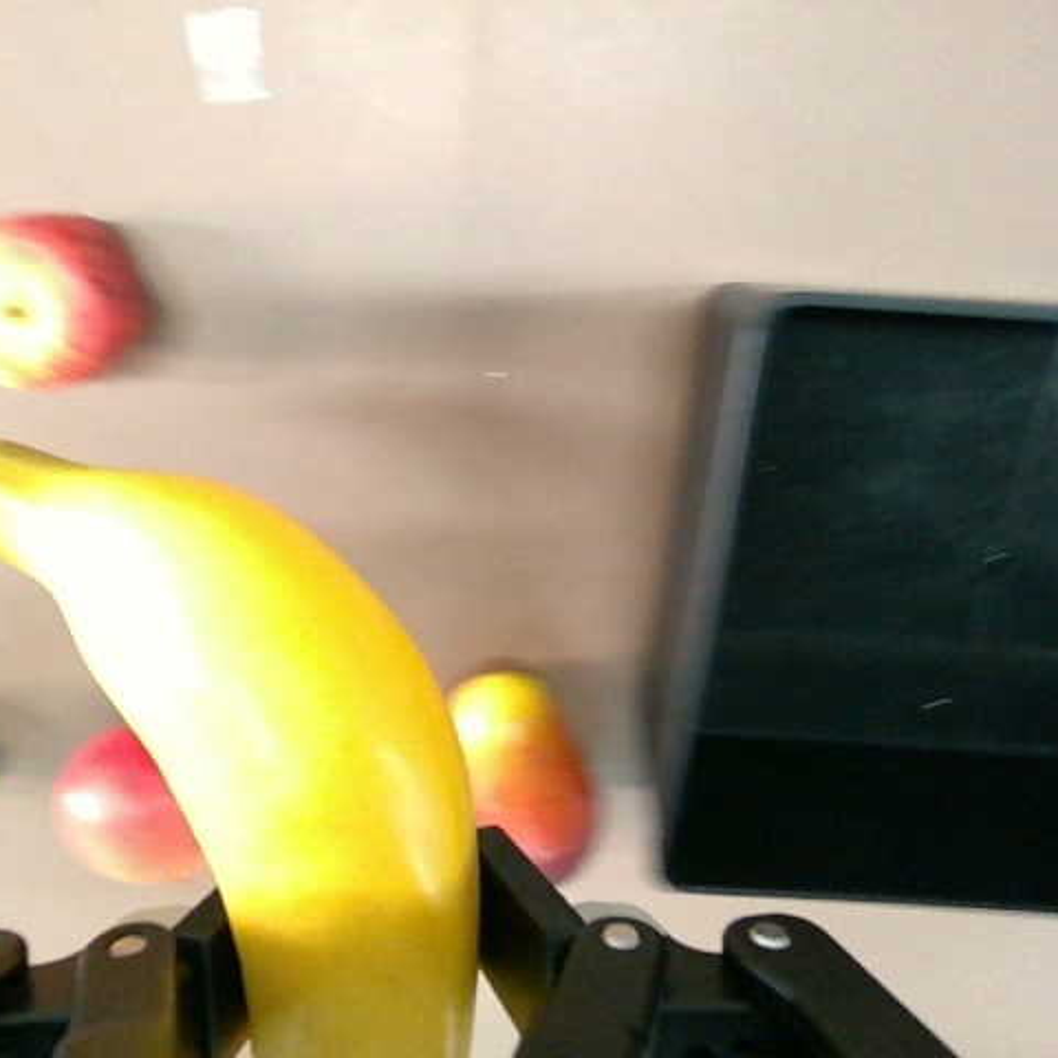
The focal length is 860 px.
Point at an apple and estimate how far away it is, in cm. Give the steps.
Location: (36, 298)
Endpoints: (8, 216), (63, 383)
Apparent size = √((63 − 8)² + (383 − 216)²) = 176 px
True size ≈ 6.1 cm
Depth = focal length × true size ÷ apparent size = 860 × 6.1 ÷ 176 = 29.8 cm
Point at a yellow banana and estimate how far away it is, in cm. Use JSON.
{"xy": [287, 706], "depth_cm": 11.0}
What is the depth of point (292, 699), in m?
0.11
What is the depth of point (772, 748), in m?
0.43
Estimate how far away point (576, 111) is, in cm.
32.6
